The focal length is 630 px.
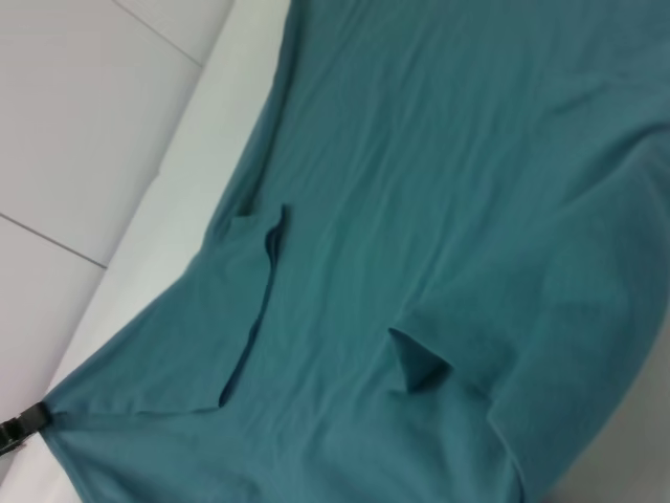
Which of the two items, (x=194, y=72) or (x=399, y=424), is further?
(x=194, y=72)

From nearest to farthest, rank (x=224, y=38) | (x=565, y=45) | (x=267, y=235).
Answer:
(x=565, y=45) < (x=267, y=235) < (x=224, y=38)

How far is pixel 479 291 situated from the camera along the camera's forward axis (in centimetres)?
30.3

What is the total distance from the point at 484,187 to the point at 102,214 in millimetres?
749

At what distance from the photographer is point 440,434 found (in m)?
0.291

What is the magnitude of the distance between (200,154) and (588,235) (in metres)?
0.649

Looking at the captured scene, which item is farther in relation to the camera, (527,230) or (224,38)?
(224,38)

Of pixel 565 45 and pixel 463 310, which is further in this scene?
pixel 565 45

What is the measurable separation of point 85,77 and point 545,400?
910mm

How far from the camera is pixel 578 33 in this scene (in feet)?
1.160

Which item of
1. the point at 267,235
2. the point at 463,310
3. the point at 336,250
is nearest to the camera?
the point at 463,310

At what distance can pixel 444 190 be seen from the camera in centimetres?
38.1

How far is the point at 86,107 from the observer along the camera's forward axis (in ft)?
3.150

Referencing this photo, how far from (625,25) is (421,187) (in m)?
0.141

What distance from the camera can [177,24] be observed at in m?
1.071

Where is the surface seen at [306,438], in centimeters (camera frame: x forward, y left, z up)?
(36.2, 2.0, -10.5)

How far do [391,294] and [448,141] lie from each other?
10.8 centimetres

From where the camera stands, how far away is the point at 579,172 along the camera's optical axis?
30.2 centimetres

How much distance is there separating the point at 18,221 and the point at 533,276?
80.4 cm

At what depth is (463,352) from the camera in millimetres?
295

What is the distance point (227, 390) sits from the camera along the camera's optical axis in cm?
46.1

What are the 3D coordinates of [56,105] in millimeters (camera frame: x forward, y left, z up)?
(932, 414, 217)

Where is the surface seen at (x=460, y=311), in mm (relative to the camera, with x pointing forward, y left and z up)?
(305, -57, -28)
